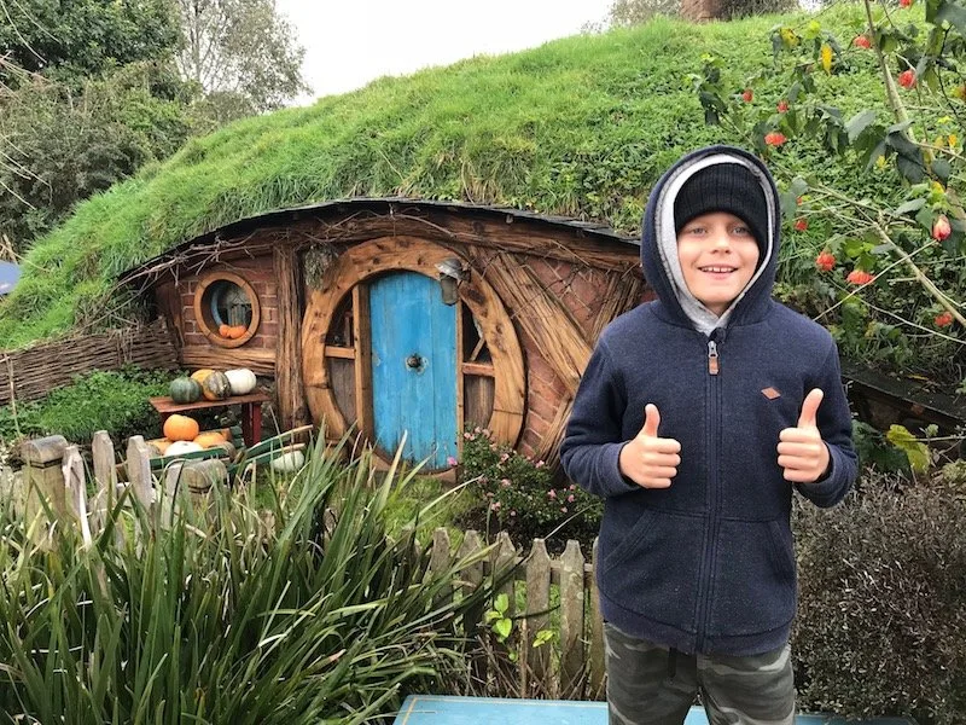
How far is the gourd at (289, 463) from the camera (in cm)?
624.6
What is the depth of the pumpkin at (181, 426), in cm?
697.3
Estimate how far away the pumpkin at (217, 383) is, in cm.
715.6
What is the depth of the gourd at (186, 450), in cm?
646.3
